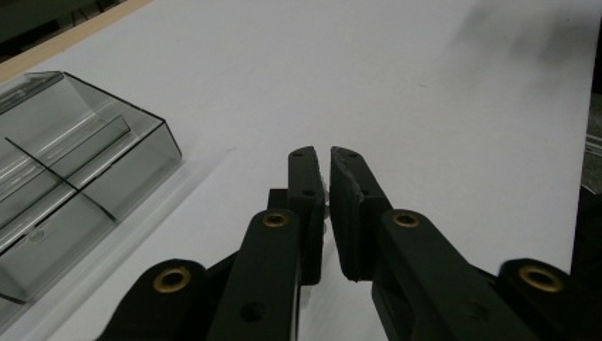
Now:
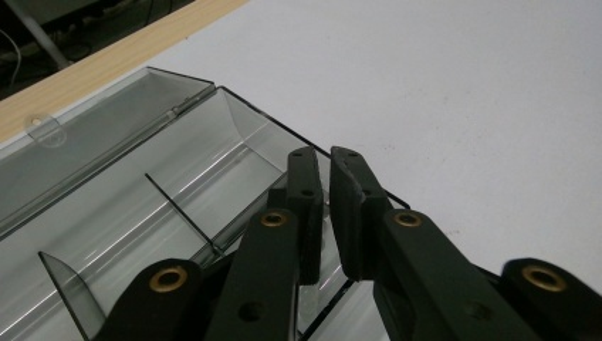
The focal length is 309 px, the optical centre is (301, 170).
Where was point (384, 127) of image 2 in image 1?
[204, 94]
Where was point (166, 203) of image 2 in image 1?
[28, 160]
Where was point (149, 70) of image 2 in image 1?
[27, 76]
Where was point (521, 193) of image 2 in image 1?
[285, 121]
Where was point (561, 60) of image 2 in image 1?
[337, 38]
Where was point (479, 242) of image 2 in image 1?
[249, 152]
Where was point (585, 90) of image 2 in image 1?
[345, 55]
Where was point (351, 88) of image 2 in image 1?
[186, 72]
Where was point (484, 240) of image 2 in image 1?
[253, 151]
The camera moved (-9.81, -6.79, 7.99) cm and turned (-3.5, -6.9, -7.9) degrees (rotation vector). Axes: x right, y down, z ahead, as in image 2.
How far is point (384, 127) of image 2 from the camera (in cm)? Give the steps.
In image 1: (204, 94)
Lens distortion: small
Corrected for the turn = (204, 94) rotated by (3.5, 6.9, 7.9) degrees = (255, 66)
Disparity in x = 255 − 384 = -129 px
Pixels from centre = 255 − 301 = -46 px
Depth = (focal length × move right − pixels from centre × move ahead) / disparity = (309 × (-9.81) − (-46) × 7.99) / (-129) = (-3031.29 − (-367.54)) / (-129) = -2663.75 / (-129) = 20.6 cm
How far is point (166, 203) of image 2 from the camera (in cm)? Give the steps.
In image 1: (28, 160)
Lens distortion: small
Corrected for the turn = (28, 160) rotated by (3.5, 6.9, 7.9) degrees = (91, 111)
Disparity in y = 111 − 203 = -92 px
Pixels from centre = 111 − 170 = -59 px
Depth = (focal length × move down − pixels from centre × move ahead) / disparity = (309 × (-6.79) − (-59) × 7.99) / (-92) = (-2098.11 − (-471.41)) / (-92) = -1626.7 / (-92) = 17.7 cm
